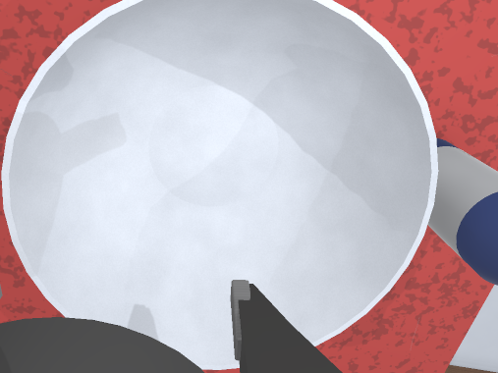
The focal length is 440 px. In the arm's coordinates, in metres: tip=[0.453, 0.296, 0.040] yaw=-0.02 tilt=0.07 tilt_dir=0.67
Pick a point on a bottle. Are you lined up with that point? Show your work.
Bottle: at (479, 216)
Spot straight below the gripper: (142, 165)
Gap right in the image ≈ 0.157 m
Gap up in the image ≈ 0.006 m, ignoring height (the point only appears below the landing spot because of the viewpoint)
Image right, in the arm's axes = (cos(yaw), sin(yaw)) = (cos(-0.02), sin(-0.02)) = (1.000, -0.020)
Image up, in the arm's axes = (-sin(yaw), cos(yaw)) = (0.020, 1.000)
Move = gap right × image right + gap up × image up = 0.157 × (1.000, -0.020) + 0.006 × (0.020, 1.000) = (0.157, 0.003) m
Target = tip + move = (0.453, 0.296) + (0.157, 0.003) = (0.610, 0.299) m
Distance to move = √(0.157² + 0.003²) = 0.157 m
Lined up (within 0.02 m)? 0.157 ≥ 0.02, so no
